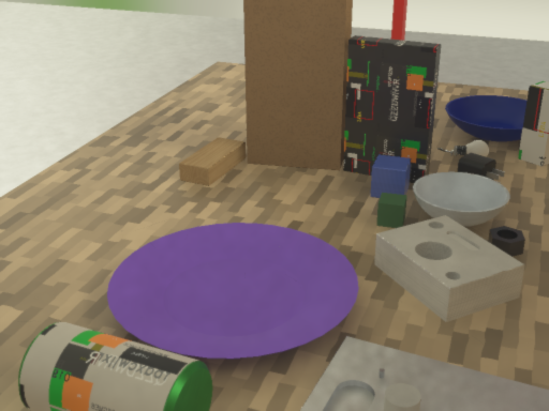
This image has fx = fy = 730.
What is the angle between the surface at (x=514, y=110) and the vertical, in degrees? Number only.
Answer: 45
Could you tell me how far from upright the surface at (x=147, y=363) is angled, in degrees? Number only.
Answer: 85
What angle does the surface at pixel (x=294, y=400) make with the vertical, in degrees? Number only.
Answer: 90
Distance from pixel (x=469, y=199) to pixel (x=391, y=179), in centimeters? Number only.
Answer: 9.0
